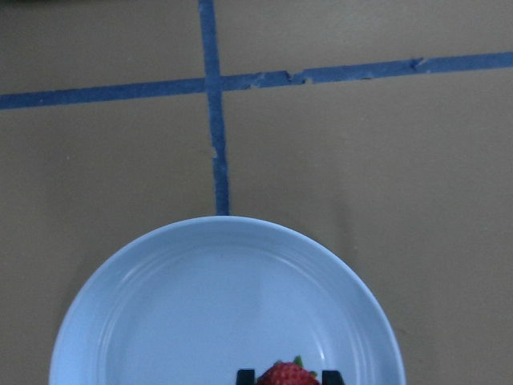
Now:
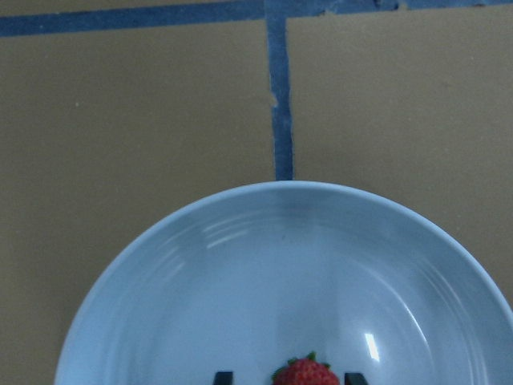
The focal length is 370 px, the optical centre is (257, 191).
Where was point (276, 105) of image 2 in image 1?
[215, 156]
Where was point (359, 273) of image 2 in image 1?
[278, 281]
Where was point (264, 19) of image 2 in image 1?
[206, 92]
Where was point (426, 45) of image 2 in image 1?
[327, 109]
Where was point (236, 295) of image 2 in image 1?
[187, 299]
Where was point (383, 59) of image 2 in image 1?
[295, 121]
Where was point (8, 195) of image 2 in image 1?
[17, 226]
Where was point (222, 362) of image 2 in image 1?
[177, 350]
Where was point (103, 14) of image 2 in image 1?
[87, 91]
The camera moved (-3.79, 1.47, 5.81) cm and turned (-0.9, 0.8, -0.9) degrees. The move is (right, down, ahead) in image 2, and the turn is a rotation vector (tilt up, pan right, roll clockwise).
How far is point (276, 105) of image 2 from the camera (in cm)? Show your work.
Match in image 1: (215, 156)
Lens distortion: small
Corrected for the turn = (215, 156) rotated by (0.9, -0.8, 0.9) degrees = (210, 149)
Parallax in x = 210 - 276 = -66 px
Pixels from centre = 210 - 257 = -47 px
Depth = (focal length * move right - pixels from centre * move ahead) / parallax = (370 * (-3.79) - (-47) * 5.81) / (-66) = (-1402.3 - (-273.07)) / (-66) = -1129.23 / (-66) = 17.1 cm
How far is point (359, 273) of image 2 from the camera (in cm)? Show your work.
Match in image 1: (278, 281)
Lens distortion: small
Corrected for the turn = (278, 281) rotated by (0.9, -0.8, 0.9) degrees = (271, 275)
Parallax in x = 271 - 359 = -88 px
Pixels from centre = 271 - 257 = 14 px
Depth = (focal length * move right - pixels from centre * move ahead) / parallax = (370 * (-3.79) - 14 * 5.81) / (-88) = (-1402.3 - 81.34) / (-88) = -1483.64 / (-88) = 16.9 cm
